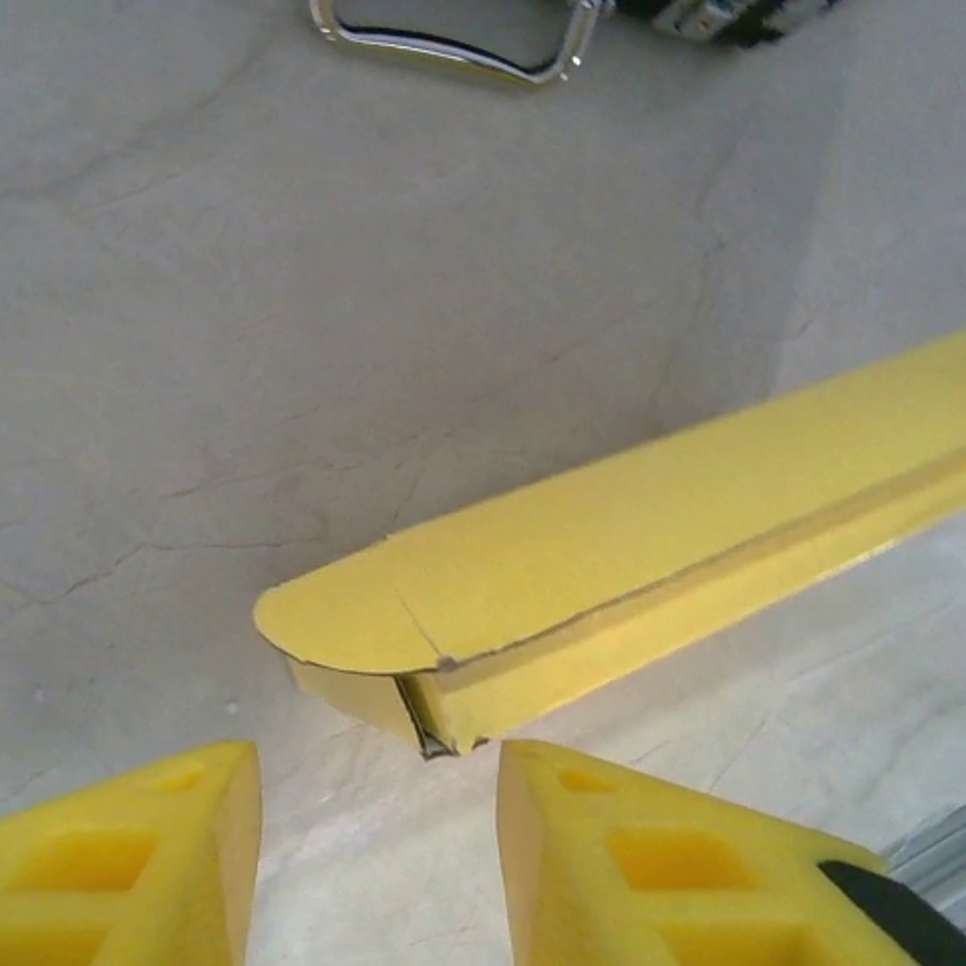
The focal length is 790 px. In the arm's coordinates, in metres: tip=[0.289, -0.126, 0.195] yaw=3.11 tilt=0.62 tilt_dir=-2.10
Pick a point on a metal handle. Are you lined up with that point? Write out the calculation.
Metal handle: pixel (383, 39)
Going straight down, the gripper lands at: (203, 632)
Gap right in the image ≈ 0.057 m
Gap up in the image ≈ 0.206 m
Image right, in the arm's axes = (cos(yaw), sin(yaw)) = (cos(3.11), sin(3.11)) = (-1.000, 0.032)
Image up, in the arm's axes = (-sin(yaw), cos(yaw)) = (-0.032, -1.000)
Move = gap right * image right + gap up * image up = 0.057 * (-1.000, 0.032) + 0.206 * (-0.032, -1.000) = (-0.064, -0.204) m
New position = tip + move = (0.289, -0.126) + (-0.064, -0.204) = (0.225, -0.330) m
Distance to move = sqrt((-0.064)^2 + (-0.204)^2) = 0.214 m
Lined up (within 0.02 m)? 0.214 >= 0.02, so no
